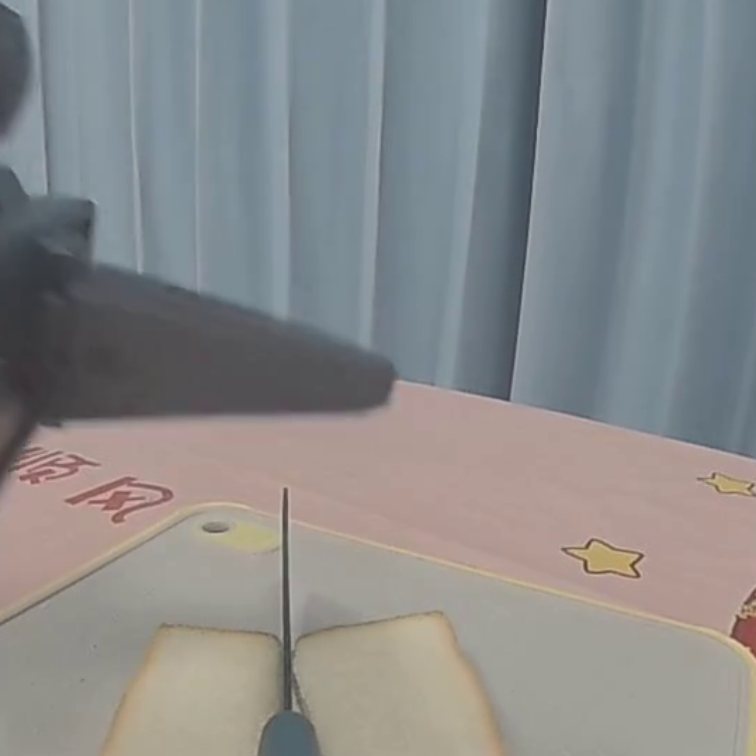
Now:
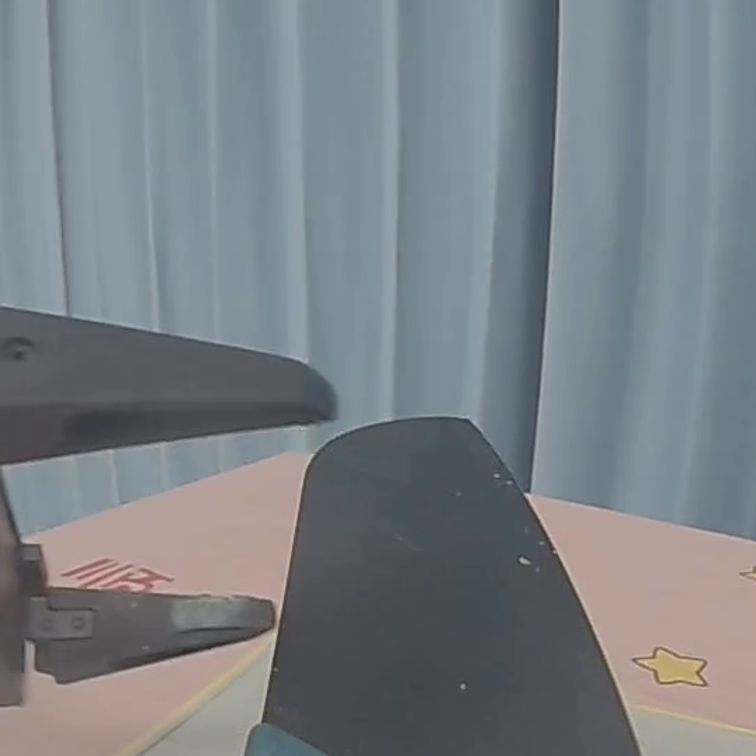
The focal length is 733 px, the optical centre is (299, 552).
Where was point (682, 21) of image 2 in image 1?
out of view
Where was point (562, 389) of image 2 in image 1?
[543, 305]
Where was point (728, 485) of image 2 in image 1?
[712, 412]
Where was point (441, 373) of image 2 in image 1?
[423, 287]
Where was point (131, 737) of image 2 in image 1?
[14, 601]
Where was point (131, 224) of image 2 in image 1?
[114, 136]
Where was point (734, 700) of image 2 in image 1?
[664, 592]
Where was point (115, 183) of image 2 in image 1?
[99, 94]
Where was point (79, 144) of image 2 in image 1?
[63, 55]
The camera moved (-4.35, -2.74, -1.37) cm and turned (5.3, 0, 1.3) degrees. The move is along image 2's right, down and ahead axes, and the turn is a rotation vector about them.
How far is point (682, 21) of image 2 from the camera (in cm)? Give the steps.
Match in image 1: out of view, so can't triangulate
Estimated depth: about 75.4 cm
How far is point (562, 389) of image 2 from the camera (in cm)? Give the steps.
Match in image 1: (543, 305)
Lens distortion: too large to triangulate
Estimated depth: about 97.0 cm
